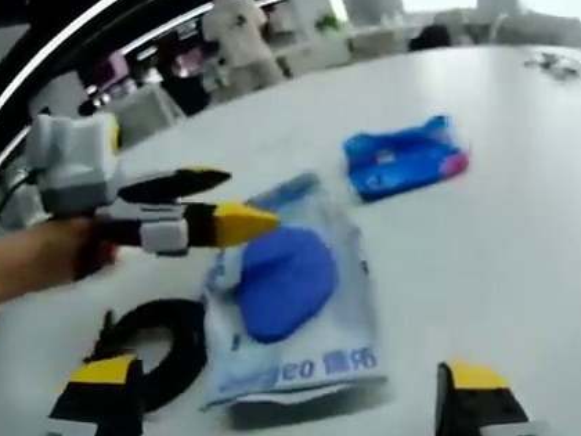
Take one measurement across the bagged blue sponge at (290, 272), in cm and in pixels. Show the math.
Actual size ≈ 7.9 cm
Opposite edges: (241, 310), (326, 246)
Size in pixels = √((326 - 241)² + (310 - 246)²) = 106 px
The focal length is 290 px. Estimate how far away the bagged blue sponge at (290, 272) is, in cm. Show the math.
Distance = focal length · actual size / size in pixels = 290 · 7.9 / 106 = 21.6 cm
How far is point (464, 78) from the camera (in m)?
0.483
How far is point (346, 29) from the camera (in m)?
2.660
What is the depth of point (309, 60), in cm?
258.6
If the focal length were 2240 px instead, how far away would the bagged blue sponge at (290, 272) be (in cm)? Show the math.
Distance = focal length · actual size / size in pixels = 2240 · 7.9 / 106 = 166.9 cm
